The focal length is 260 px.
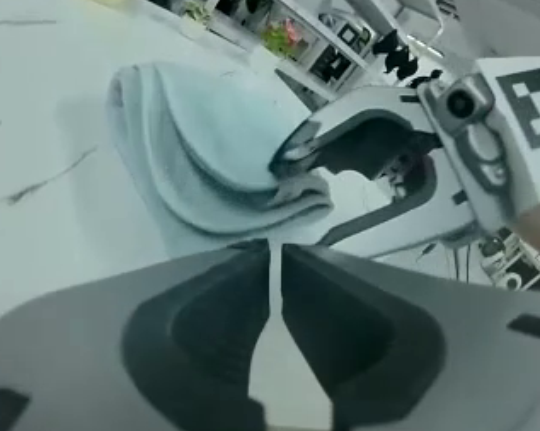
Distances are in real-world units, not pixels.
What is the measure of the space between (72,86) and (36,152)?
0.093 meters

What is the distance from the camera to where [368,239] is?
5.16 inches

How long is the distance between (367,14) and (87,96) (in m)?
2.510

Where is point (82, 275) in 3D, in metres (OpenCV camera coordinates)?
(-0.096, 0.037, 0.125)

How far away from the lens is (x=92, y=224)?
0.466ft

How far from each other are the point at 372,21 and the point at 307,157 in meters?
2.603

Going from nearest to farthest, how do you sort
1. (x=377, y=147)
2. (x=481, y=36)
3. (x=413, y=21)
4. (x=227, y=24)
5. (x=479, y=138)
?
(x=479, y=138) < (x=377, y=147) < (x=227, y=24) < (x=413, y=21) < (x=481, y=36)

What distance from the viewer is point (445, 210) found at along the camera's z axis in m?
0.129

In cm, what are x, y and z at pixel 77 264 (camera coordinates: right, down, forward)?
(-10.0, 3.3, 12.5)

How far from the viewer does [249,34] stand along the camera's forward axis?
4.909 ft

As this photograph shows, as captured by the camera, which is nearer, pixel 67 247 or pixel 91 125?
pixel 67 247

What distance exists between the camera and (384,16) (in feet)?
4.756

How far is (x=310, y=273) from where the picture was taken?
0.096 m

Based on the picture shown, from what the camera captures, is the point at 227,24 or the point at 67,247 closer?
the point at 67,247

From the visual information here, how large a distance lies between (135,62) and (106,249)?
0.260m

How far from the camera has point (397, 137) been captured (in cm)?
15.4

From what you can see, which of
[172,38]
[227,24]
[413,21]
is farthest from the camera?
[413,21]

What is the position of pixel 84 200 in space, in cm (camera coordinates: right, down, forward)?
(-11.5, -0.2, 14.5)

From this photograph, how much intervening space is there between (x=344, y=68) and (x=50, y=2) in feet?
10.116

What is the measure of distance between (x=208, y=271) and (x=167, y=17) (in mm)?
607

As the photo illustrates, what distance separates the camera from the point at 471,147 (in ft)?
0.400

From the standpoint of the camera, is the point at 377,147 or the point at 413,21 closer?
the point at 377,147

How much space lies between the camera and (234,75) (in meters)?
0.461
